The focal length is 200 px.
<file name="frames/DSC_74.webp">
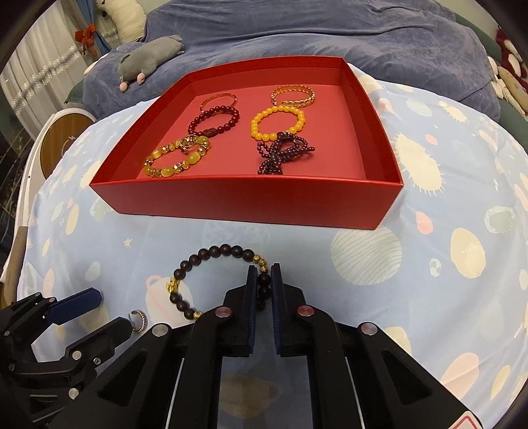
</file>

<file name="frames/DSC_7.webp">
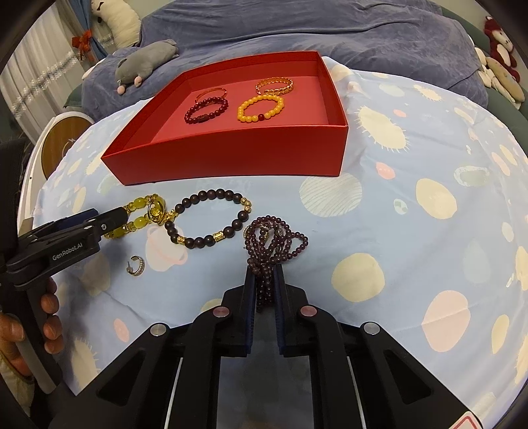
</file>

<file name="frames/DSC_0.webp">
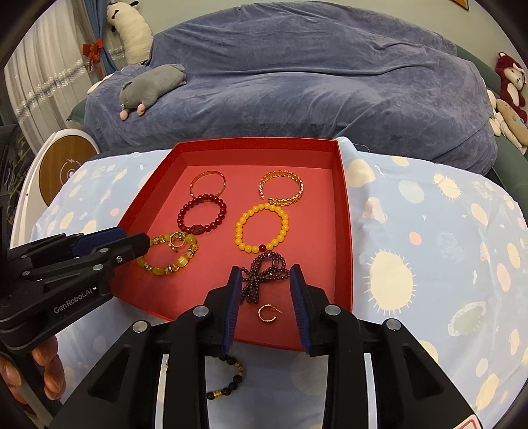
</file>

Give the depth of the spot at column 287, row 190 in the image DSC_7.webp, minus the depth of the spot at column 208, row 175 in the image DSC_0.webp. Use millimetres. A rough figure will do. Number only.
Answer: -141
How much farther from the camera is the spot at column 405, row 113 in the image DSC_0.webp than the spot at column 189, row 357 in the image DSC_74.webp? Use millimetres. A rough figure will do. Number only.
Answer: 505
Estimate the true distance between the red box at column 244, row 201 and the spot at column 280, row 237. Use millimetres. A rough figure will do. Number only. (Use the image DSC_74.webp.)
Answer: 35
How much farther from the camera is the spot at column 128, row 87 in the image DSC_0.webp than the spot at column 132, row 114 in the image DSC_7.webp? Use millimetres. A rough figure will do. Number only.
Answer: 355
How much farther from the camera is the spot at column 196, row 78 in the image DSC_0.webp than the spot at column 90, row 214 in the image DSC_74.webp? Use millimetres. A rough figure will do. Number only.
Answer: 783
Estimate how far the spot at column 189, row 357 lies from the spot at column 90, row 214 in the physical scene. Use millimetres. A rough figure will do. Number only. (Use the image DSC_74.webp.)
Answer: 246
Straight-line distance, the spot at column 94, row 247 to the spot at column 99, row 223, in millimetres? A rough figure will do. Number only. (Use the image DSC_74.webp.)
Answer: 31
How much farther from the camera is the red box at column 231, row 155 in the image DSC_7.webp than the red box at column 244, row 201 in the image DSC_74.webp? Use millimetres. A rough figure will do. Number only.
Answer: 28
